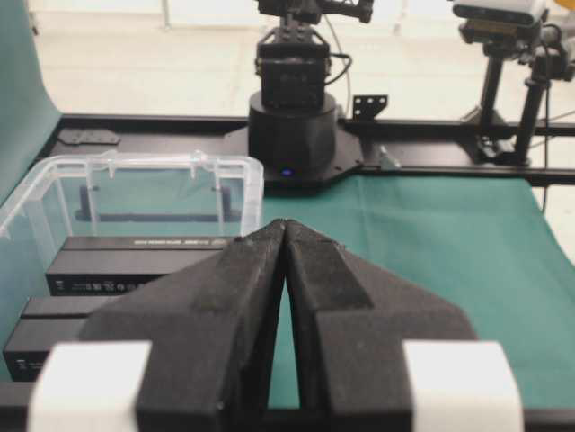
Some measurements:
Estimate depth: pixel column 75, row 108.
=> 272.6 cm
Quick check: how far is pixel column 183, row 180 from pixel column 322, row 165?
=> 27.7 cm
How far back from the lens is pixel column 380, row 68?
=> 323.3 cm
Checking: how far is pixel column 368, row 383 from my camera right now?
=> 7.1 cm
Can you tell how far pixel column 281, row 136 is from the camera?
=> 71.0 cm
For this image, determine the depth of pixel column 322, row 165.
=> 73.2 cm
